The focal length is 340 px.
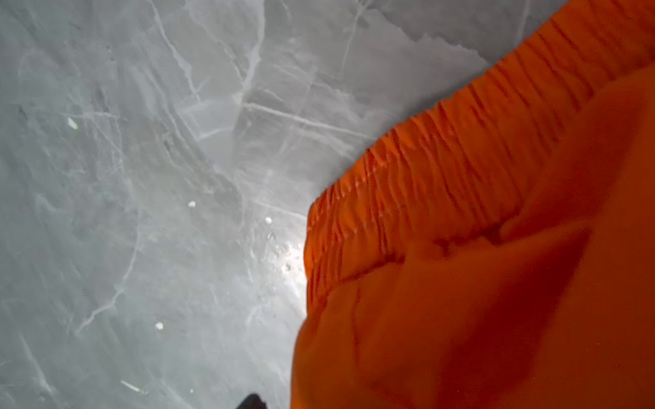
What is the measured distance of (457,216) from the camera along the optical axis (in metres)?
0.093

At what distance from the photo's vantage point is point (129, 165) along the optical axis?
17.9cm

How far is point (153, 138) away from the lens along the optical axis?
17.0 centimetres

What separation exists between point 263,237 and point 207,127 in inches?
2.03

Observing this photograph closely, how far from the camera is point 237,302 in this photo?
0.177 metres

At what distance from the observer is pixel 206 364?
19.4cm

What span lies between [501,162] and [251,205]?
0.356 ft

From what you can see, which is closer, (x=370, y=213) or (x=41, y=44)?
(x=370, y=213)

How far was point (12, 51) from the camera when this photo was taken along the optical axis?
186 millimetres

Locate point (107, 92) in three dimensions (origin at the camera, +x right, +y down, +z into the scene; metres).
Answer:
(-0.098, -0.047, 0.173)

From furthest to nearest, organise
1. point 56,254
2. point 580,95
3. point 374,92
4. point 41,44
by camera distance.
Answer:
point 56,254, point 41,44, point 374,92, point 580,95

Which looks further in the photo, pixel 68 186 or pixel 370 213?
pixel 68 186

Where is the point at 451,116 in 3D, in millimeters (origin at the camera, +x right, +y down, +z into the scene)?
(41, -27, 107)

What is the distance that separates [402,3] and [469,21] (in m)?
0.024

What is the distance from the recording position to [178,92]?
16.0 centimetres

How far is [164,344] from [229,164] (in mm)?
110

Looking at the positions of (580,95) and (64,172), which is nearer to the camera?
(580,95)

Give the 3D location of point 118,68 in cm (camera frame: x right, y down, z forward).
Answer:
(-9.1, -5.6, 16.8)

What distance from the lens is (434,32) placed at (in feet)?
0.387

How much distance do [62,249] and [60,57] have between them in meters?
0.095

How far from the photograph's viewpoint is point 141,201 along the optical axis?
0.597ft

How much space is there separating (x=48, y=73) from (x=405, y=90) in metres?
0.170

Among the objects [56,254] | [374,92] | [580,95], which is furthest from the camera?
[56,254]
